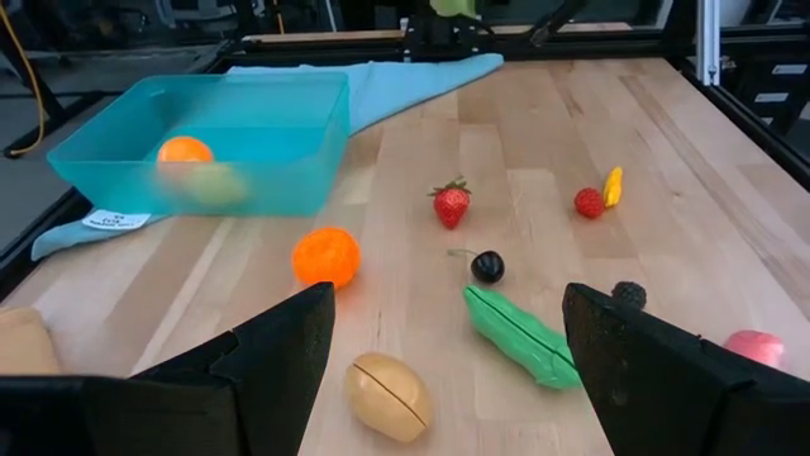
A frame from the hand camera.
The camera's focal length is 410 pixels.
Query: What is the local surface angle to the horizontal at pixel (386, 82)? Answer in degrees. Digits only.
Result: 1
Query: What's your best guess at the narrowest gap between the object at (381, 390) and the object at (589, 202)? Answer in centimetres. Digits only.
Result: 22.4
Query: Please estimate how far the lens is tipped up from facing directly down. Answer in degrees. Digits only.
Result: 48
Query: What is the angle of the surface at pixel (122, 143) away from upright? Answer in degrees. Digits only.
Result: 4
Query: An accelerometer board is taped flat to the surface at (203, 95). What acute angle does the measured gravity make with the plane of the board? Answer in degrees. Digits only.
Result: 9
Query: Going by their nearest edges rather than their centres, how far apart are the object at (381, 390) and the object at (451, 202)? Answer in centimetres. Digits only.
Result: 15.2
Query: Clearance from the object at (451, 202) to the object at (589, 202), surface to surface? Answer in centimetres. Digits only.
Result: 9.6
